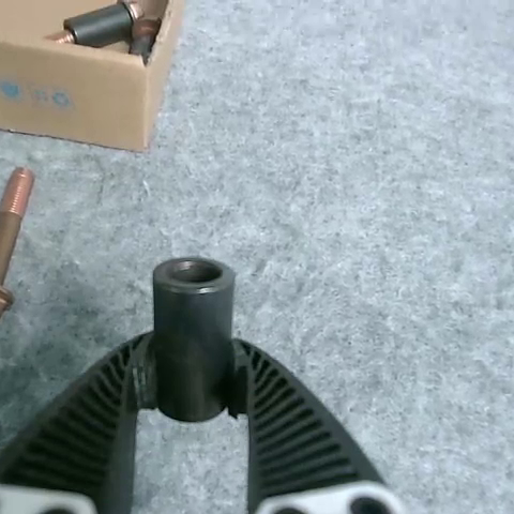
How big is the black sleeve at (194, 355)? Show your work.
True size: about 4.1 cm
Edge pixels: (194, 257), (194, 421)
Size in pixels = 421 - 257 = 164 px
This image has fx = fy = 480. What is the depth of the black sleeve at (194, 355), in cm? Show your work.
Depth = focal length * true size / size in pixels = 480 * 4.1 / 164 = 12.0 cm
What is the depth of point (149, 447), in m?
0.17
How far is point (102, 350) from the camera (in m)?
0.18
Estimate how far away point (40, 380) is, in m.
0.17
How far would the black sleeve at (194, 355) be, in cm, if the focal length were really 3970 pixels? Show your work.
Depth = focal length * true size / size in pixels = 3970 * 4.1 / 164 = 99.2 cm
